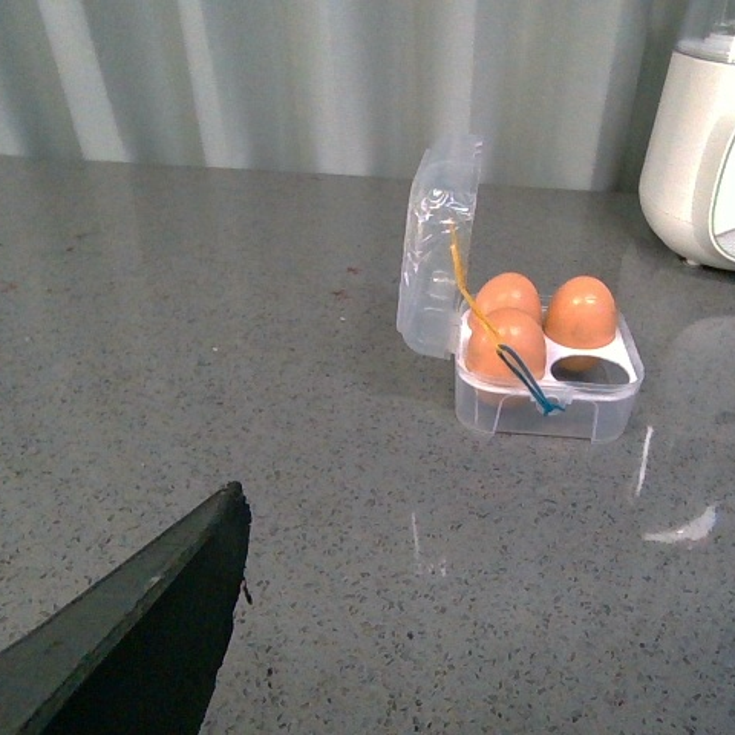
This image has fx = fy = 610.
> Please identify which of the box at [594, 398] and the egg at [510, 290] is closest to the gripper fingertips.
The box
